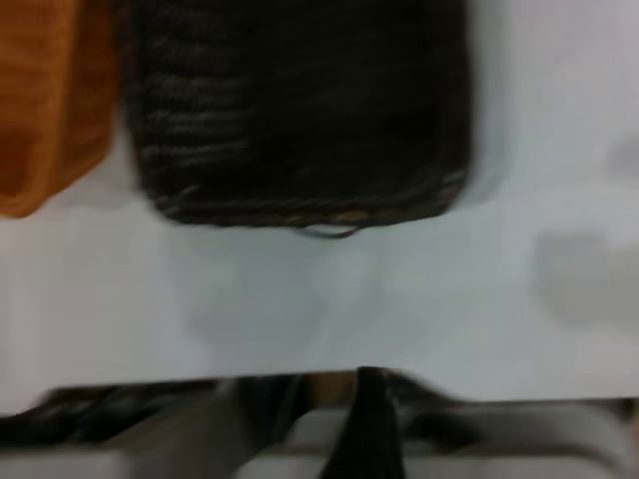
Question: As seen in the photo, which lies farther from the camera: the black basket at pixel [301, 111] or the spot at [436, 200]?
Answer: black basket at pixel [301, 111]

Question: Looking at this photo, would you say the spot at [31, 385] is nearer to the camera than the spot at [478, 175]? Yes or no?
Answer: No

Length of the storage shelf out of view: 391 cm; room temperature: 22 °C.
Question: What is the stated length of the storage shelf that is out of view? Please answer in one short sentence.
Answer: The stated length of the storage shelf is 391 cm.

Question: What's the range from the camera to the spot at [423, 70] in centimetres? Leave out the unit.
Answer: 38.2

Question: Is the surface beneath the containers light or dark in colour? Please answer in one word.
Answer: Light

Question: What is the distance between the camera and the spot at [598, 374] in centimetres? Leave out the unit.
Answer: 36.7

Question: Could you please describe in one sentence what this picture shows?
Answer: The picture shows a blurry view of a dark basket beside a partly visible orange container on a white surface, with indistinct dark and grey shapes below.

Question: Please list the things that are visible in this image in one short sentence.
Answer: A black basket, part of an orange container, a white surface and blurred dark and grey shapes along the bottom edge are visible.

